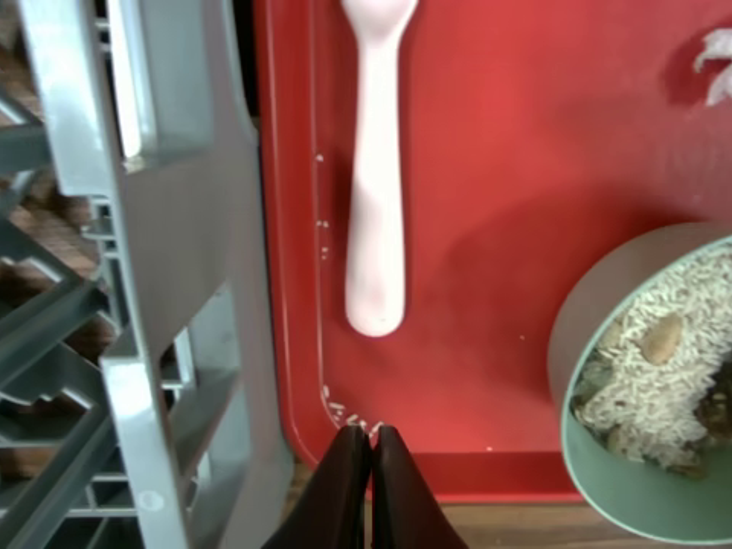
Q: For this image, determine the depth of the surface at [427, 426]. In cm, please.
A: About 21.5 cm.
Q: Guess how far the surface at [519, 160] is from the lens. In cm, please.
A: About 17.5 cm.
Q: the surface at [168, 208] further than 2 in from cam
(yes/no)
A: Yes.
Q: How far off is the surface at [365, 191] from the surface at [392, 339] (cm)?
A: About 6.2 cm.
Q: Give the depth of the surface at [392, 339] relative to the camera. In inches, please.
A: About 7.9 in.
